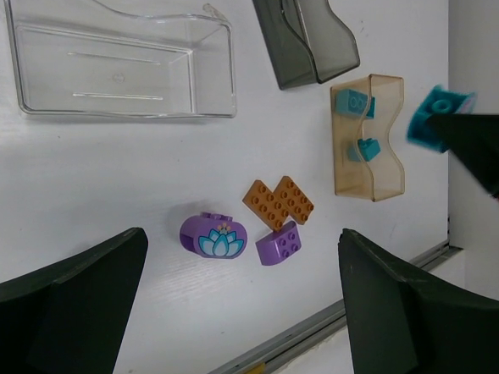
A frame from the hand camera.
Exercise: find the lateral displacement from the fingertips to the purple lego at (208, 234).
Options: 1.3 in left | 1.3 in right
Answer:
1.3 in left
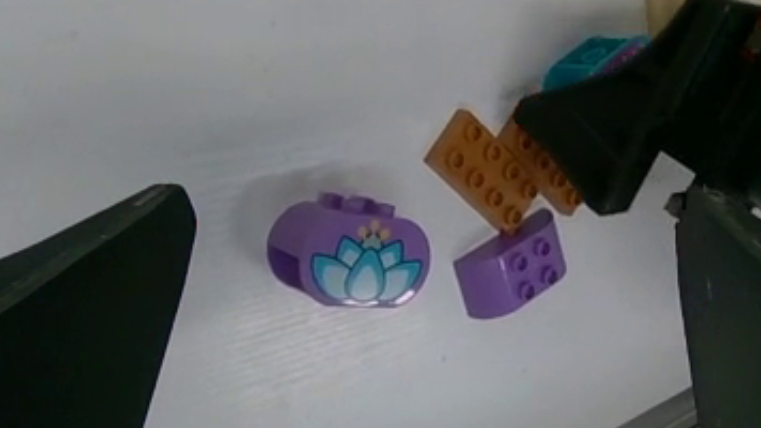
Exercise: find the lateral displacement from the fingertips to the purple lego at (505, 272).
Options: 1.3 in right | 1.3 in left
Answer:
1.3 in right
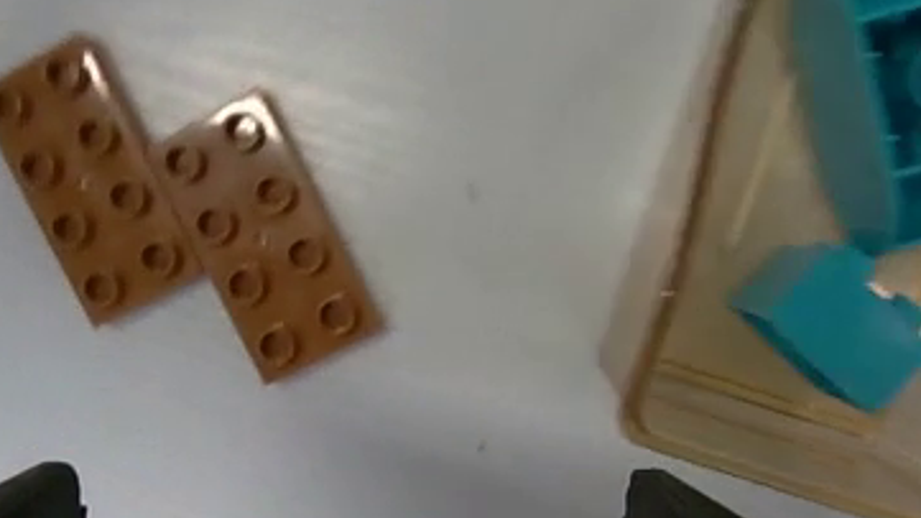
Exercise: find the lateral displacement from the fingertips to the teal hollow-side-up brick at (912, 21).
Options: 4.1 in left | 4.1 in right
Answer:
4.1 in right
